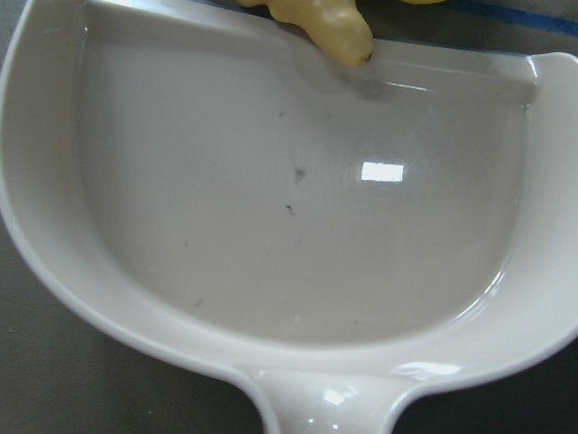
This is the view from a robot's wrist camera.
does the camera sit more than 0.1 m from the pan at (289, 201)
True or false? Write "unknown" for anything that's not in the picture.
True.
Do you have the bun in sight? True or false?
False.
